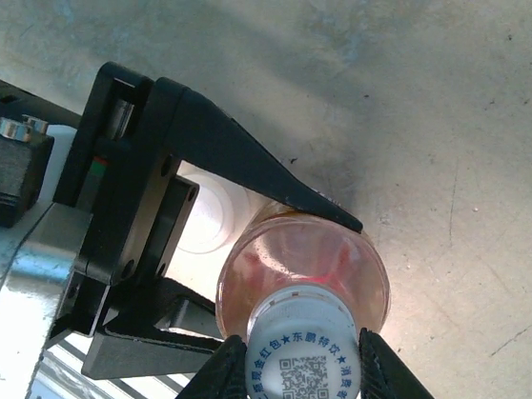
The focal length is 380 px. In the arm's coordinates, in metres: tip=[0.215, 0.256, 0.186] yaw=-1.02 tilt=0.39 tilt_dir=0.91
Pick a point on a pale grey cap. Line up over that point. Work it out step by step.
Pale grey cap: pixel (303, 367)
Spot straight below the gripper: (304, 353)
Offset right in the picture ≈ 0.000 m
Offset up in the picture ≈ -0.001 m
Picture right, in the arm's axes = (cos(yaw), sin(yaw)) = (cos(-1.02), sin(-1.02)) = (0.523, -0.852)
Picture up, in the arm's axes = (-sin(yaw), cos(yaw)) = (0.852, 0.523)
Move = offset right * picture right + offset up * picture up = 0.000 * (0.523, -0.852) + (-0.001) * (0.852, 0.523) = (-0.001, -0.001) m
Target = tip + move = (0.215, 0.256) + (-0.001, -0.001) = (0.214, 0.255) m
Length of the move = sqrt((-0.001)^2 + (-0.001)^2) = 0.001 m
Lined up before moving (within 0.02 m)? 0.001 < 0.02, so yes
